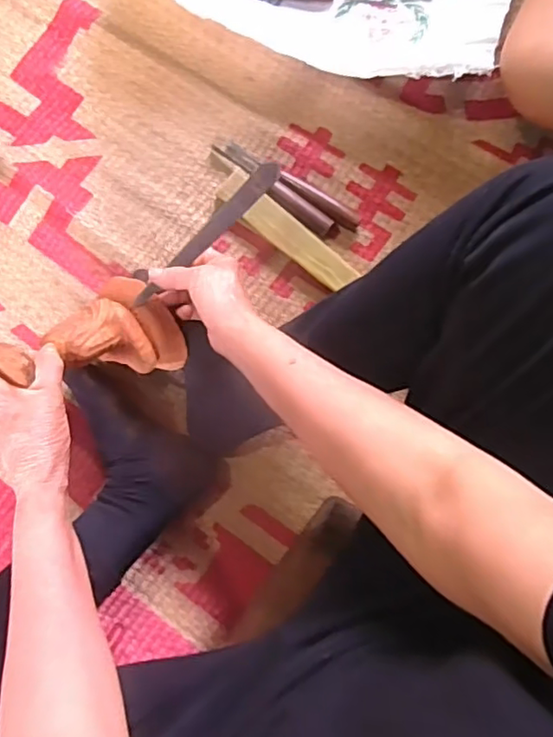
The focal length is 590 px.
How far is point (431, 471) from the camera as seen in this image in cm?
38.9

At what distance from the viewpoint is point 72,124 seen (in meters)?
0.644

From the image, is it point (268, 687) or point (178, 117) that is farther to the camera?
point (178, 117)

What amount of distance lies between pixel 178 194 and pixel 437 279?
365 millimetres

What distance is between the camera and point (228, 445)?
0.632m

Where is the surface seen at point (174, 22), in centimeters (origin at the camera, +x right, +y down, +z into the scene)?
(-12.3, -42.1, 64.6)

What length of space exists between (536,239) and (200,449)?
0.380 metres

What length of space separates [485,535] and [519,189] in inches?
7.82

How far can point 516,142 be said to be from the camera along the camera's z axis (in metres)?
0.680

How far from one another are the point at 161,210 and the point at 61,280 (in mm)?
142

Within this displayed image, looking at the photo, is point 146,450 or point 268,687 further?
point 146,450

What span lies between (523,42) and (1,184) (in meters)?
0.569

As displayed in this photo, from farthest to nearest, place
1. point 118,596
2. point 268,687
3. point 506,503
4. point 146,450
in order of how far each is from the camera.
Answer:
1. point 118,596
2. point 146,450
3. point 268,687
4. point 506,503

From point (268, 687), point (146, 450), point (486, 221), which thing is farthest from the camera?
point (146, 450)

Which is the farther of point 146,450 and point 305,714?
point 146,450

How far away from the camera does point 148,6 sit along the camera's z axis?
649mm

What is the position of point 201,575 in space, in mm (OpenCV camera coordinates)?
(-86, 212, 660)

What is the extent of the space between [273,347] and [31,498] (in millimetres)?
216

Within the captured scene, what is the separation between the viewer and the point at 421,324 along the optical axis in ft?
1.404

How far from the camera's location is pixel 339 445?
0.426m

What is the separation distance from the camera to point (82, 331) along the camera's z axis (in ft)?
1.706

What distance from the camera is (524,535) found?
0.312 m

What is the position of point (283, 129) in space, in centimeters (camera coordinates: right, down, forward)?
(0.6, -27.8, 65.2)
